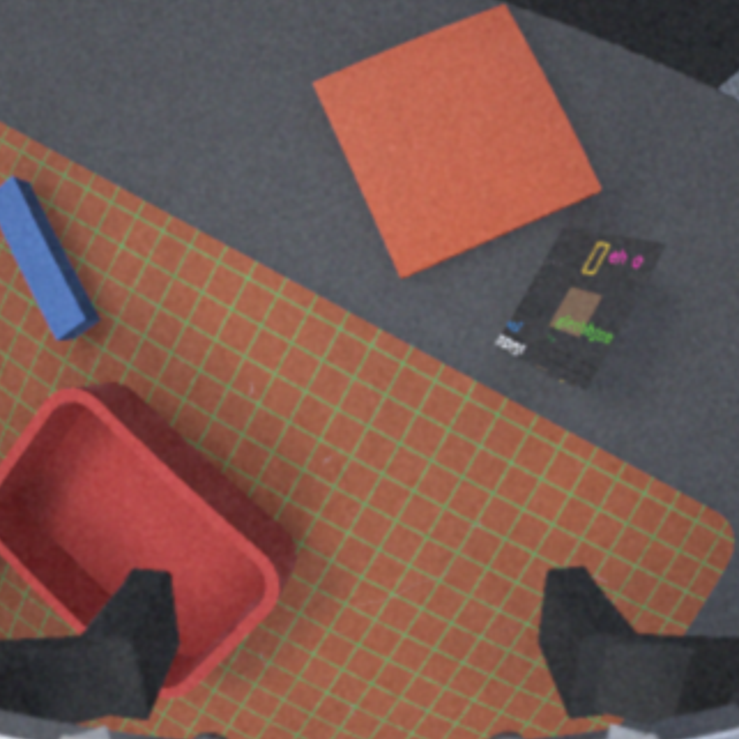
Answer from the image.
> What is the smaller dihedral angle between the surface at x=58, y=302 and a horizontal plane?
1°
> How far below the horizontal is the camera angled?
85°
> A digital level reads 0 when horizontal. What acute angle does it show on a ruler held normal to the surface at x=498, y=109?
90°
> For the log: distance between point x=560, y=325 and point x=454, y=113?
9.0 cm
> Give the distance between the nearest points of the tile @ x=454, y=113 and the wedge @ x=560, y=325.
0.7 cm
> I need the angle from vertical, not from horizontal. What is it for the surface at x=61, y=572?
0°
